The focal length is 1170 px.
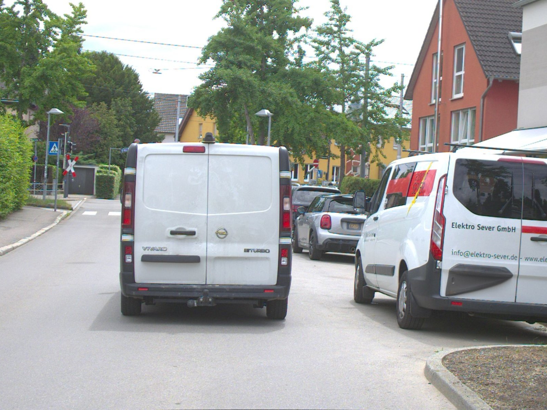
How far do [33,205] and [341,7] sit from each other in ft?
83.4

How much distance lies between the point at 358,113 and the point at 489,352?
2103 inches

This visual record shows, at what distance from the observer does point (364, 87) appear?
62948 millimetres

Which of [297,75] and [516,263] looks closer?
[516,263]

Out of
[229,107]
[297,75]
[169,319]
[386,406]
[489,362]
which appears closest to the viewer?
[386,406]

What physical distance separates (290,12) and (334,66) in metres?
10.1

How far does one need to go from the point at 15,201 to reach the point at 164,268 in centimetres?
2579

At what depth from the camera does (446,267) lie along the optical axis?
1195cm

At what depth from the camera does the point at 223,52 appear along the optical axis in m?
46.0

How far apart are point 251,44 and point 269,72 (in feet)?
27.8

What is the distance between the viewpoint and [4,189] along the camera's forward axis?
113 ft

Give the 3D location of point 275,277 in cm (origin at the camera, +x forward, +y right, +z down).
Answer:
(1201, 2, 74)

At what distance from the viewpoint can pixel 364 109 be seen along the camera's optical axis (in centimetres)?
6317

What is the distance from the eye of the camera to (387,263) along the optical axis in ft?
47.5

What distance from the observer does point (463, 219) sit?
472 inches

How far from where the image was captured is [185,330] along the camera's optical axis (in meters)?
11.9

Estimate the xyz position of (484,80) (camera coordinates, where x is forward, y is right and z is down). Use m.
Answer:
(44.44, 7.98, -4.68)

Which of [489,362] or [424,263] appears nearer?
[489,362]

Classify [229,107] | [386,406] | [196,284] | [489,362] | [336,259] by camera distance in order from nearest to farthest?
[386,406]
[489,362]
[196,284]
[336,259]
[229,107]

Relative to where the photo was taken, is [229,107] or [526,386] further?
[229,107]

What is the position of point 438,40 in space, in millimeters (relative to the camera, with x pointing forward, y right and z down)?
(49983, 7001, -6946)

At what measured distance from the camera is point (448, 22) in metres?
49.1

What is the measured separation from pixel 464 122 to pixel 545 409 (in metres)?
40.0
